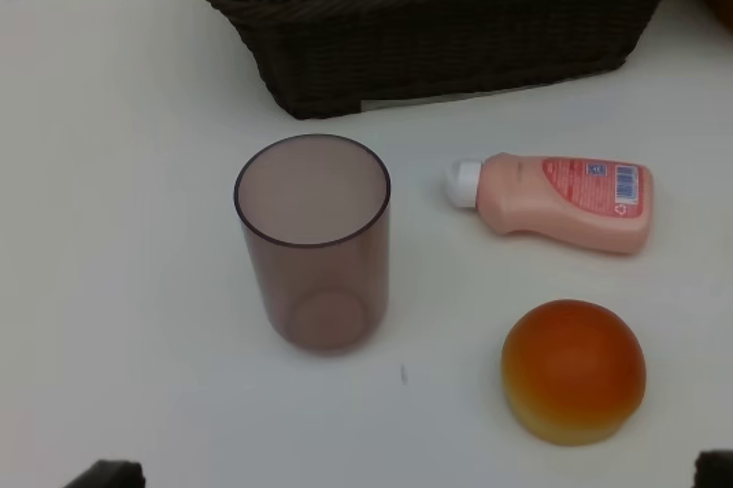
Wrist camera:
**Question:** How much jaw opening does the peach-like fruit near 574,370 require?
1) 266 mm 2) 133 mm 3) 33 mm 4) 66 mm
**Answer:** 4)

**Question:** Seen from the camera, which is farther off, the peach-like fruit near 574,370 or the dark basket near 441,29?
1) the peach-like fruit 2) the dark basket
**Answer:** 2)

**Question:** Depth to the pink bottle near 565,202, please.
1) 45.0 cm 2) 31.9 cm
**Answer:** 1)

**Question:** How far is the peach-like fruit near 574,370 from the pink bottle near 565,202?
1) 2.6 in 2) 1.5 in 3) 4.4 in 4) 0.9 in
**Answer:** 3)

